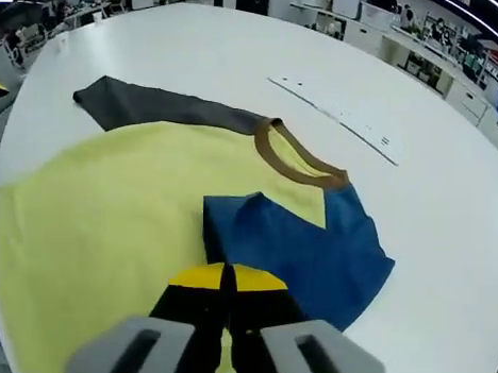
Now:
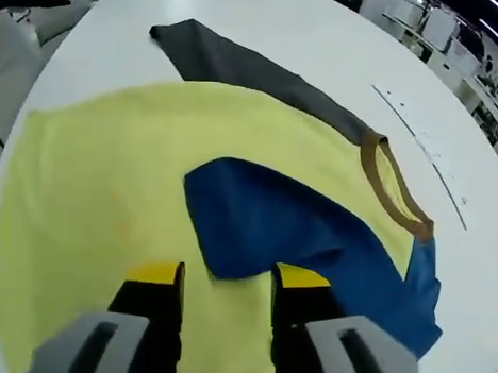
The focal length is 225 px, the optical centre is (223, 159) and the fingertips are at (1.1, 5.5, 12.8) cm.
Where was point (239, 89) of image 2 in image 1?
[144, 125]
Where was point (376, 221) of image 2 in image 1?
[277, 190]
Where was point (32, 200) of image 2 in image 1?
[19, 252]
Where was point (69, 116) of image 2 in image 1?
[29, 183]
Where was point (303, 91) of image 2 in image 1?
[198, 108]
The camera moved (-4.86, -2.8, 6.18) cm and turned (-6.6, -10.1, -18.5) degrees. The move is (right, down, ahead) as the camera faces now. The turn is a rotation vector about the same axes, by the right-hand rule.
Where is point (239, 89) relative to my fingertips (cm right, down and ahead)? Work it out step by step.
Same point in image 1: (144, 125)
Lens distortion: too large to triangulate
Depth by eye ≈ 23.8 cm
Right of the camera ≈ 1.8 cm
Down from the camera ≈ -7.7 cm
Offset = (right, down, depth) − fingertips = (1.8, -7.7, 23.8) − (1.1, 5.5, 12.8) = (0.7, -13.2, 11.0) cm
Is that point where the fingertips would close? no
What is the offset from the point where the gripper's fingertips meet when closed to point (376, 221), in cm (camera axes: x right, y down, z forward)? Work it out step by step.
Same point in image 1: (277, 190)
Lens distortion: too large to triangulate
Depth by eye ≈ 16.6 cm
Right of the camera ≈ 14.0 cm
Down from the camera ≈ 5.7 cm
Offset = (right, down, depth) − fingertips = (14.0, 5.7, 16.6) − (1.1, 5.5, 12.8) = (12.9, 0.2, 3.8) cm
Is that point where the fingertips would close? no
